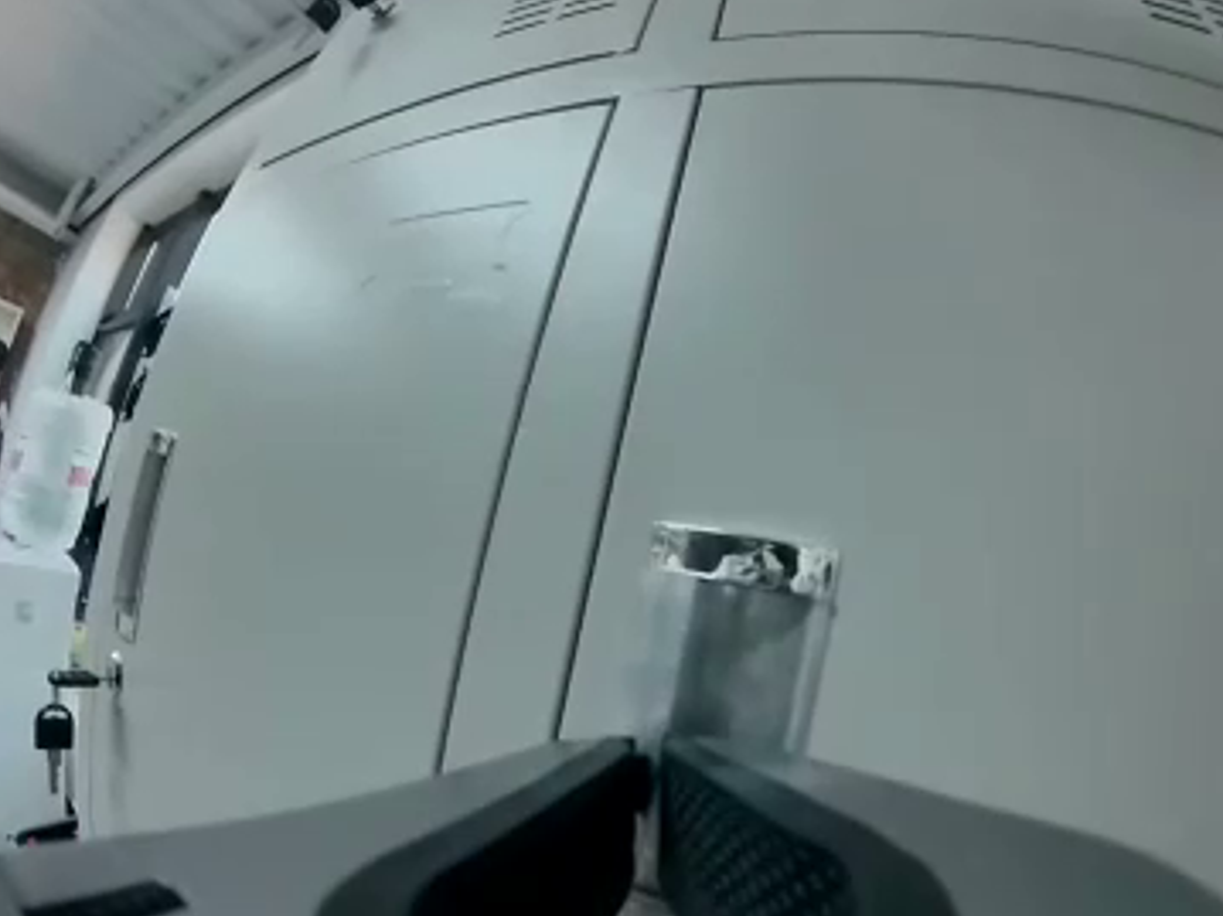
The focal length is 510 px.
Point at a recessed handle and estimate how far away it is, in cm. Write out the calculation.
Pixel: (737, 614)
Edges: (647, 630), (827, 645)
Apparent span = √((827 − 647)² + (645 − 630)²) = 181 px
Real span ≈ 3.9 cm
Depth = focal length × real span / apparent span = 510 × 3.9 / 181 = 11.0 cm
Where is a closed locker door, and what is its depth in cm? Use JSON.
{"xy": [1095, 475], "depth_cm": 9.2}
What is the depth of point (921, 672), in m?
0.095
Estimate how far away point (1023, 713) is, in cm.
8.7
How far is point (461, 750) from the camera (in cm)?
12.1
